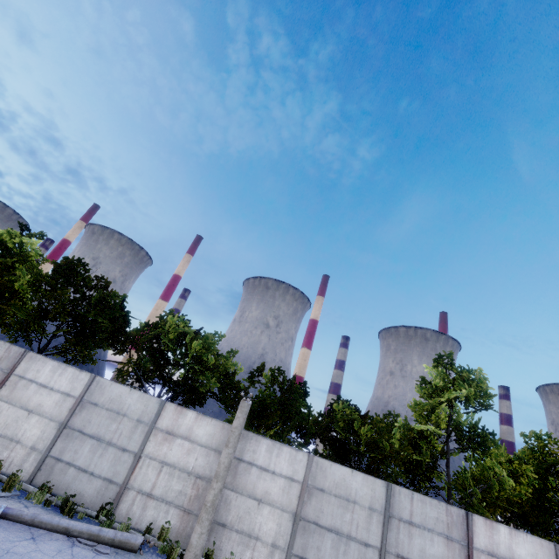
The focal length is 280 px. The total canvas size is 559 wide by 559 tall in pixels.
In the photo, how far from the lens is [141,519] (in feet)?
29.9

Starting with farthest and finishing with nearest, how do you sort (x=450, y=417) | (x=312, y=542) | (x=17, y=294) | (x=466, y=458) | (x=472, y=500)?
(x=17, y=294), (x=450, y=417), (x=466, y=458), (x=472, y=500), (x=312, y=542)

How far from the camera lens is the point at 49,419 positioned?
10250 mm

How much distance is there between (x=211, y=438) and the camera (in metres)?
10.3

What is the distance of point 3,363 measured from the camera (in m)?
11.1

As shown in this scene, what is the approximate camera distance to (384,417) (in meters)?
15.1

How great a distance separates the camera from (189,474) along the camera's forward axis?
32.0ft

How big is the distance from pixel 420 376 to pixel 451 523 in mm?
6376

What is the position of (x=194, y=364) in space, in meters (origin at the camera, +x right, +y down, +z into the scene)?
(-5.02, 5.02, 16.47)

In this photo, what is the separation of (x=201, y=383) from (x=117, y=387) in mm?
5577

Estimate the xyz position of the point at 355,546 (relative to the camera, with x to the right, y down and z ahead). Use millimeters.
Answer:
(2489, 8689, 9102)

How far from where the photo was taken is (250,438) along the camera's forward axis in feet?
34.0

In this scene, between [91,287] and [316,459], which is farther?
[91,287]

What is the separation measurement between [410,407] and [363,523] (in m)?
5.63

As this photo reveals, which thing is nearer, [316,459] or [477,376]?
[316,459]

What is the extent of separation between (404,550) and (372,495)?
5.68 ft

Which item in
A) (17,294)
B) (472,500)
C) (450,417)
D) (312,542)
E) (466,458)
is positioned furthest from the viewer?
(17,294)

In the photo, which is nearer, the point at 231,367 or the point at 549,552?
the point at 549,552

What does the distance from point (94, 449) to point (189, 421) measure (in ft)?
10.8

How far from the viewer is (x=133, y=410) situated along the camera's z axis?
10.6m

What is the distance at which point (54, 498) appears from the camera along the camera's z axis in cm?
888

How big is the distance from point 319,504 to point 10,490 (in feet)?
31.6

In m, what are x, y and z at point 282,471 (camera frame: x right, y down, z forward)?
(0.11, 6.82, 9.94)
